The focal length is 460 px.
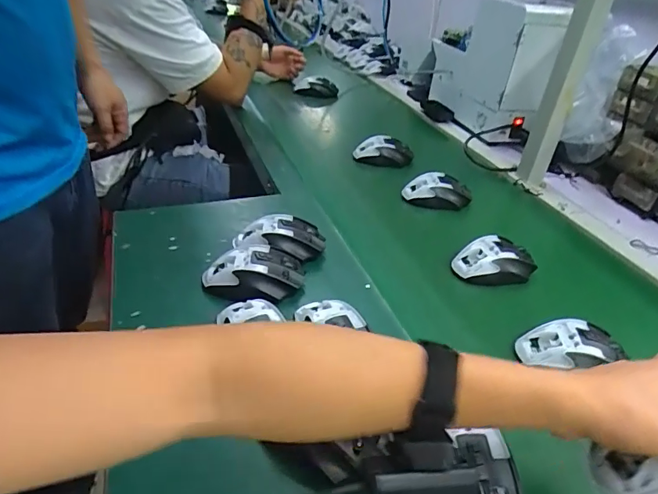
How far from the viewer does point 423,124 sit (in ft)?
3.796

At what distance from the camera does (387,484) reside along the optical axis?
277 millimetres

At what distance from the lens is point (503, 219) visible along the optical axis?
0.840 metres

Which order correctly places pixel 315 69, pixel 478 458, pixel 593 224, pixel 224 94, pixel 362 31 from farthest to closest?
pixel 362 31
pixel 315 69
pixel 224 94
pixel 593 224
pixel 478 458

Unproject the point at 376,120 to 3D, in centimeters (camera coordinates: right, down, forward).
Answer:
(12.7, -33.8, 123.4)

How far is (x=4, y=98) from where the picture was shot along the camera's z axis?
22.11 inches

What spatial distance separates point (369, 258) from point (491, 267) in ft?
0.679

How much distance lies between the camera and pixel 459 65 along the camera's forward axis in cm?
109.6

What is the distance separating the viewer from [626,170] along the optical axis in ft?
2.665

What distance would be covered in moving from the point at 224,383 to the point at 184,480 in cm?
47.3

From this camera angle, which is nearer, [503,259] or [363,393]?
[363,393]

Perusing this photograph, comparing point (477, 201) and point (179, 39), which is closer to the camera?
point (477, 201)

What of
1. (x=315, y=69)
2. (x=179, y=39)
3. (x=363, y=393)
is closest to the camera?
(x=363, y=393)

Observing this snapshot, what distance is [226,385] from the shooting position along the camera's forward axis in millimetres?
258

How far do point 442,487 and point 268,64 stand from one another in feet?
4.412

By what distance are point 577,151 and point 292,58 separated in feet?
2.709

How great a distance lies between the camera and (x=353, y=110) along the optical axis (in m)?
1.264

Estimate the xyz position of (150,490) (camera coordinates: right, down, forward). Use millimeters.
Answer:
(-241, 329, 628)

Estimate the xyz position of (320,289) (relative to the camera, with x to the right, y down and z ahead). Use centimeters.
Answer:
(-1.1, 5.4, 58.2)

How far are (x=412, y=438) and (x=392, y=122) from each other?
102.8cm

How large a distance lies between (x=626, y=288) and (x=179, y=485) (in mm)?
683

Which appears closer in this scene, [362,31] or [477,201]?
[477,201]

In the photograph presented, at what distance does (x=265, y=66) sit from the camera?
1435 mm
